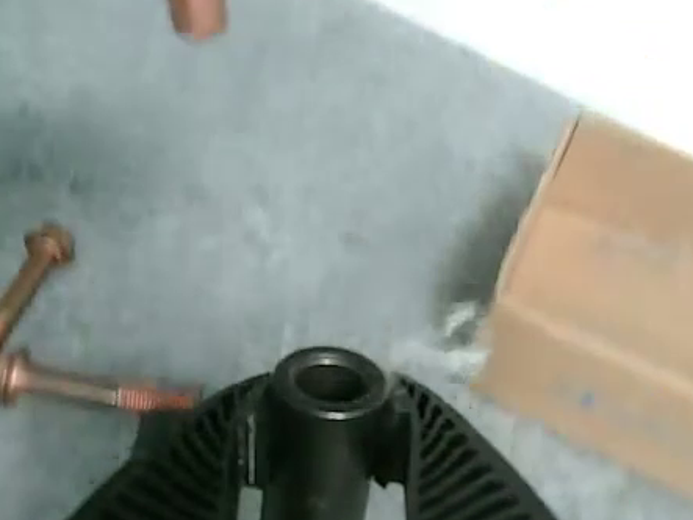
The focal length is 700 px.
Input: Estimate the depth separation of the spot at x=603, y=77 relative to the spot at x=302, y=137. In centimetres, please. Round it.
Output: Approximately 8 centimetres
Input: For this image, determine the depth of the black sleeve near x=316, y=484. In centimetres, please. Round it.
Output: Approximately 12 centimetres
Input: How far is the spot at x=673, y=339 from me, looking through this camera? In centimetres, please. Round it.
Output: Approximately 32 centimetres
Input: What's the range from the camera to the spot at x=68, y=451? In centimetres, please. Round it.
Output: Approximately 24 centimetres
